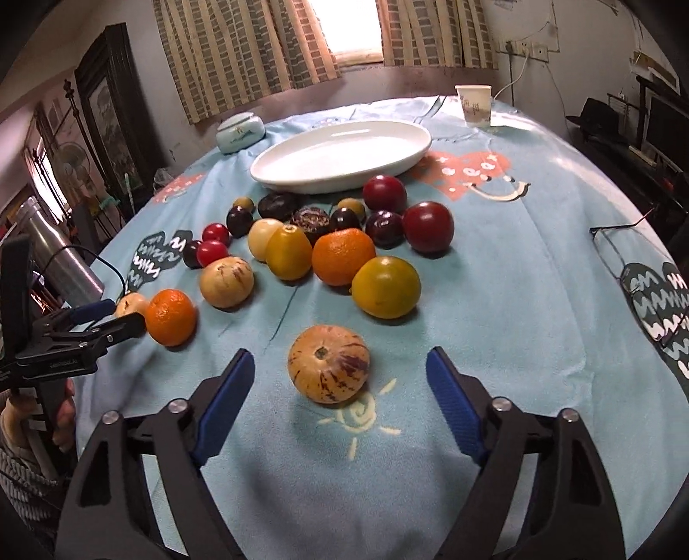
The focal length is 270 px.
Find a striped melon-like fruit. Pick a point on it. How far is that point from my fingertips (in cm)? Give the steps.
Where the fingertips would meet: pixel (343, 354), depth ≈ 12.9 cm
Striped melon-like fruit: pixel (328, 358), depth ≈ 12.1 cm
Ahead = object depth - fingertip depth = 12.1 - 12.9 = -0.8 cm
Right of the fingertips ≈ -0.7 cm
Down from the fingertips ≈ 0.0 cm
Distance = sqrt(ahead^2 + right^2 + down^2) = sqrt((-0.8)^2 + (-0.7)^2 + 0.0^2) = 1.1 cm
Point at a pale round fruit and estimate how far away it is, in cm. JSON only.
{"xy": [226, 282], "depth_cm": 18.4}
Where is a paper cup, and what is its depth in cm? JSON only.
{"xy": [474, 98], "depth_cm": 34.9}
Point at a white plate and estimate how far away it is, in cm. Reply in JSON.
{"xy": [333, 158], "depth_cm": 36.8}
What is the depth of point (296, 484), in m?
0.100
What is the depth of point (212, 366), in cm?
16.1
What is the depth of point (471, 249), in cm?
18.9
